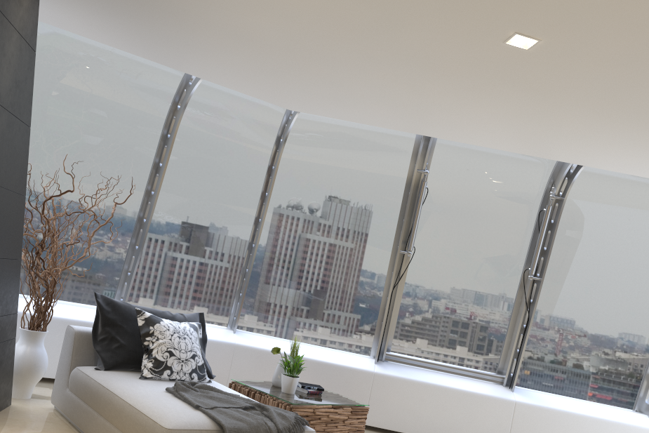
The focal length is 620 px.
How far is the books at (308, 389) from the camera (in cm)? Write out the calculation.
Edges: (296, 386), (323, 391)
True span ≈ 25.3 cm
Apparent span = √((323 - 296)² + (391 - 386)²) = 27 px
Depth = focal length · true span / apparent span = 620 · 25.3 / 27 = 581.0 cm
